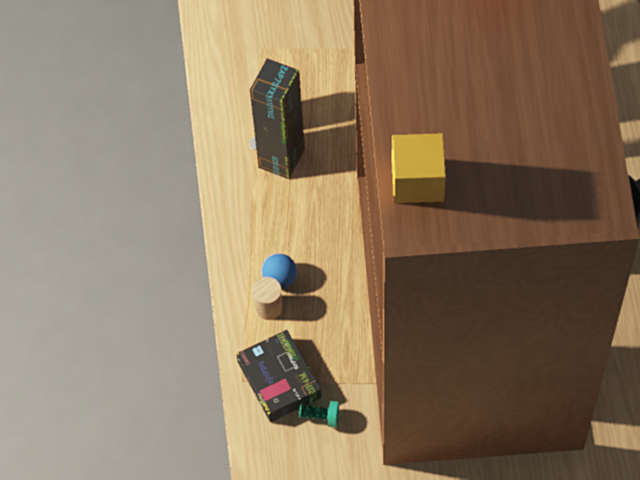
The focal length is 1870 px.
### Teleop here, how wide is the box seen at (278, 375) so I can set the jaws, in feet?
0.2 ft

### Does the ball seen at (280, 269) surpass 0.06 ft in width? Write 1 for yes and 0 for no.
1

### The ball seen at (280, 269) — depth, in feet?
7.4 ft

